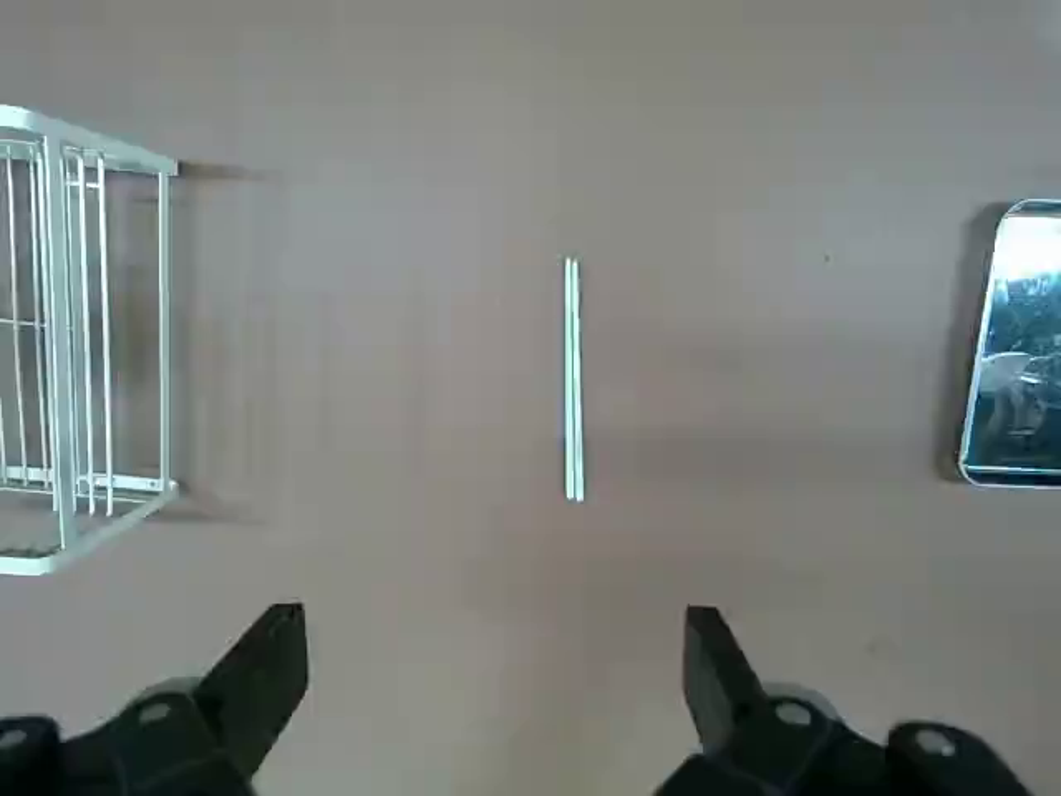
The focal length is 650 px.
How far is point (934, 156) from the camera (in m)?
0.57
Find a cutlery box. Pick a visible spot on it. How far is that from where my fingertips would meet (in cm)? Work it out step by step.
Where the fingertips would meet: pixel (499, 615), depth ≈ 15.6 cm
Cutlery box: pixel (1015, 349), depth ≈ 59.5 cm
Forward = object depth − fingertip depth = 59.5 − 15.6 = 43.9 cm
Right of the fingertips ≈ 45.9 cm
Down from the fingertips ≈ -10.5 cm
Straight-line distance = √(forward² + right² + down²) = √(43.9² + 45.9² + (-10.5)²) = 64.4 cm
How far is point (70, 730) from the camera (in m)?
0.67
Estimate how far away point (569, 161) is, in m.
0.57
